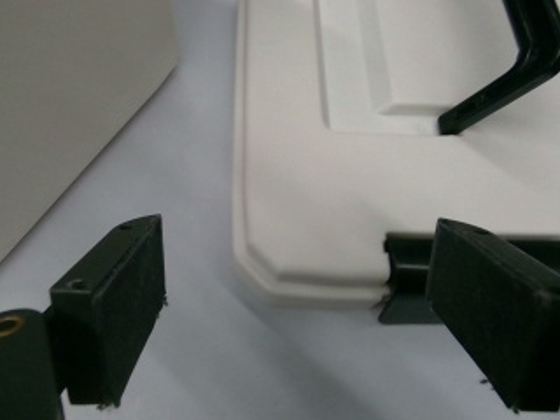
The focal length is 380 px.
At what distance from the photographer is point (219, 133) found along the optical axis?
184 millimetres

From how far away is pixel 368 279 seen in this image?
137mm

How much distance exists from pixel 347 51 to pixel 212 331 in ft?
0.471

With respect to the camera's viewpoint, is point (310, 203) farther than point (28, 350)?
Yes

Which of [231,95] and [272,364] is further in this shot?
[231,95]

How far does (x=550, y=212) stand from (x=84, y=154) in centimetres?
19.2

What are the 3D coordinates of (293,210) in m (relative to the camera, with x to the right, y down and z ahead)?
(0.005, 0.000, 0.142)

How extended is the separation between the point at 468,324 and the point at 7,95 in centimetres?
14.2

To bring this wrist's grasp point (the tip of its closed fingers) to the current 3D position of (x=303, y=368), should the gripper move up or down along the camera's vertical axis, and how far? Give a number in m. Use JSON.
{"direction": "down", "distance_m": 0.055}

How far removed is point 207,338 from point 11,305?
81 mm

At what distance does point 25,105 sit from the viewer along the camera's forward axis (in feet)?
0.397

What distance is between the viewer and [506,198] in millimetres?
153

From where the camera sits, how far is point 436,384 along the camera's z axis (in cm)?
14.9

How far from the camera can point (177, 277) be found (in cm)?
15.7

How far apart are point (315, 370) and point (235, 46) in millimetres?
167

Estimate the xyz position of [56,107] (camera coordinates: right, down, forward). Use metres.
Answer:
(-0.082, -0.038, 0.134)

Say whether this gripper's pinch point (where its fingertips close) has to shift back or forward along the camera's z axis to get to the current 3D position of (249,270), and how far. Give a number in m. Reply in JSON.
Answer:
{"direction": "forward", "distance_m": 0.030}

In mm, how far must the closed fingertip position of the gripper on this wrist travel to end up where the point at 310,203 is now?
34

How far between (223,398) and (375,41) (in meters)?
0.172

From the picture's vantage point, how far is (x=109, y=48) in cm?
14.6

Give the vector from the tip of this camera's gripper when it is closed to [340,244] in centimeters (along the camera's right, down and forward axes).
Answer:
(1.9, 0.6, 2.5)

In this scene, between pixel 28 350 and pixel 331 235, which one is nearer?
pixel 28 350

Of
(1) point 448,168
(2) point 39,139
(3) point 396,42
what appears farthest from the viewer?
(3) point 396,42

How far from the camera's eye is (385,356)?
0.496 ft

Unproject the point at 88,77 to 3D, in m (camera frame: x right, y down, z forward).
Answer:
(-0.074, -0.051, 0.143)

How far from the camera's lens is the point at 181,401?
139mm

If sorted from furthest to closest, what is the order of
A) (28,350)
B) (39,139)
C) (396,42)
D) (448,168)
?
(396,42) > (448,168) > (39,139) > (28,350)
